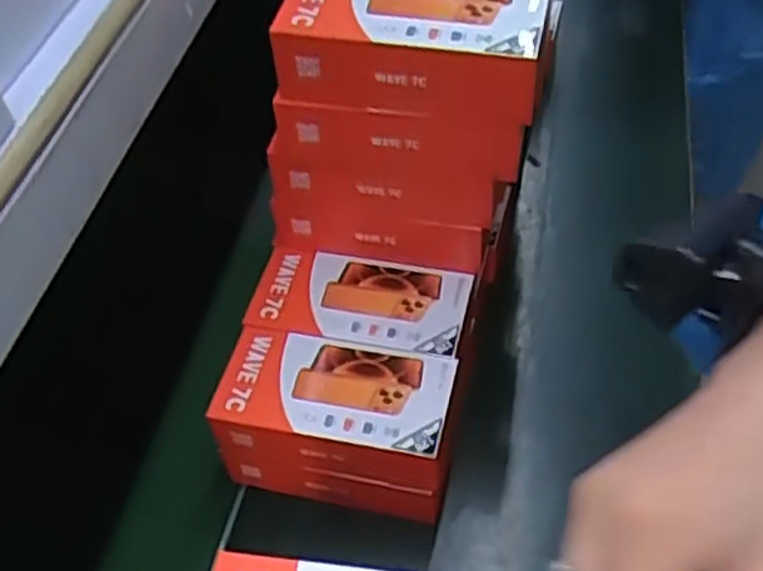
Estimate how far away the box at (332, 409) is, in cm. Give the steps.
Opposite edges: (206, 415), (447, 454)
Real size ≈ 19.5 cm
Apparent size = √((447 - 206)² + (454 - 415)²) = 244 px
Focal length ≈ 830 px
Distance = focal length · real size / apparent size = 830 · 19.5 / 244 = 66.3 cm
